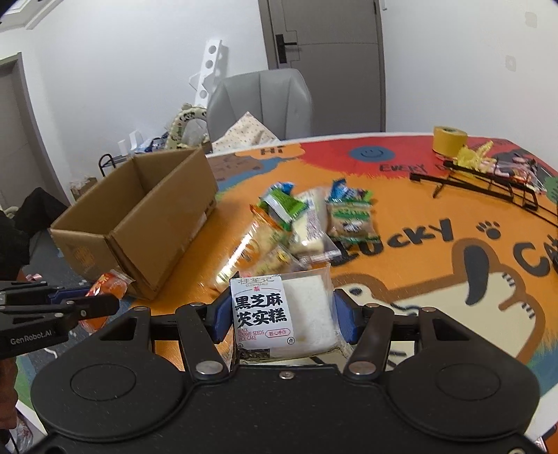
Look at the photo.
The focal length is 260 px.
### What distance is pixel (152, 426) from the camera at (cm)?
3.4 centimeters.

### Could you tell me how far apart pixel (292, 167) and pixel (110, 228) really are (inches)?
13.5 inches.

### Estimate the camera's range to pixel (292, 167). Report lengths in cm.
48.7 centimeters.

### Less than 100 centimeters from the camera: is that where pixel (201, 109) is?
No.

